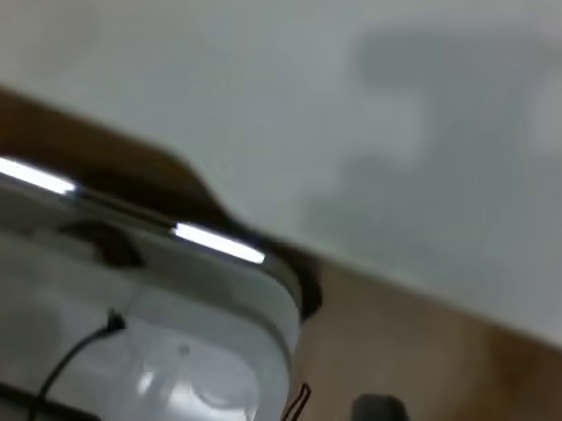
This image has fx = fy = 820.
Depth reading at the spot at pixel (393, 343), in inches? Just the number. 53.8
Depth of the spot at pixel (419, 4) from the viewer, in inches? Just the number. 17.0
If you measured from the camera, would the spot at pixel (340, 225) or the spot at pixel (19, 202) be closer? spot at pixel (340, 225)
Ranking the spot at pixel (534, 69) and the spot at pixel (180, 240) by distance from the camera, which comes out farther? spot at pixel (180, 240)
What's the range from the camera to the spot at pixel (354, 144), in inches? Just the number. 17.6
